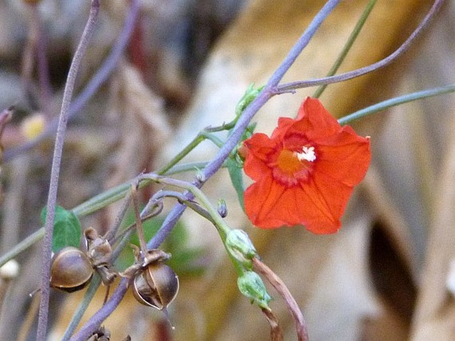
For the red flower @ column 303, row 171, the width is 21 mm.
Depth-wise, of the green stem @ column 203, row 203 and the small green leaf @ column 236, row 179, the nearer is the green stem.
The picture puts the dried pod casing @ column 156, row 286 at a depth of 138 mm.
